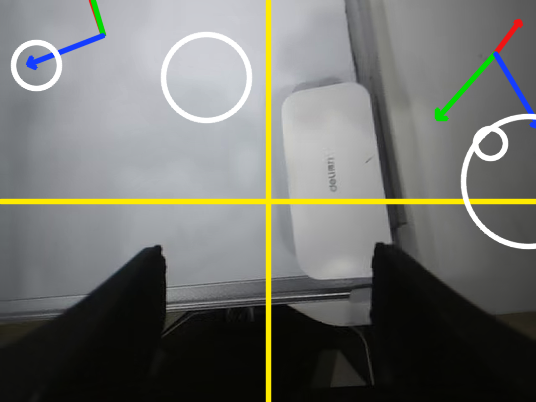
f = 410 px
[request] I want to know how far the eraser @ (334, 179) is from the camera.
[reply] 265 mm
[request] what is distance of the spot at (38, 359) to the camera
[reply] 68 mm
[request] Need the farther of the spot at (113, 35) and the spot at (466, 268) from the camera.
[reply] The spot at (113, 35)
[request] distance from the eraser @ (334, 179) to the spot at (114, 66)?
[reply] 224 mm
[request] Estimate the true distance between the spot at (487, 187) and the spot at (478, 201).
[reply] 11 mm
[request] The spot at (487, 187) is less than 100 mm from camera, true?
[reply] No
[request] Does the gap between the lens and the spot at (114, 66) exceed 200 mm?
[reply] Yes
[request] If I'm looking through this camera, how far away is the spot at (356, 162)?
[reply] 264 mm
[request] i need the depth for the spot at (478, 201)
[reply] 284 mm
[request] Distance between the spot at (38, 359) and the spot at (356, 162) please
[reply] 222 mm
